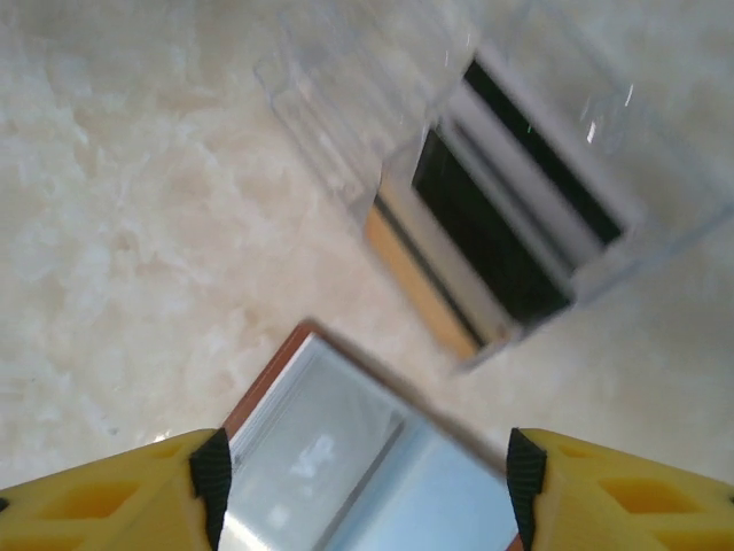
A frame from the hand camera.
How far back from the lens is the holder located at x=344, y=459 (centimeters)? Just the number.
22
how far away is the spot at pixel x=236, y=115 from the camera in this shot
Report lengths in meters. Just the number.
0.28
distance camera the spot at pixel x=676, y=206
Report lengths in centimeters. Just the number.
23
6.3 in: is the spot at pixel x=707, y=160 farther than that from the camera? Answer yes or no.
yes
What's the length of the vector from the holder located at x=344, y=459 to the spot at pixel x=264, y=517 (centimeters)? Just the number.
5
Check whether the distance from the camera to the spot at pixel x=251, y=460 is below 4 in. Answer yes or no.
no
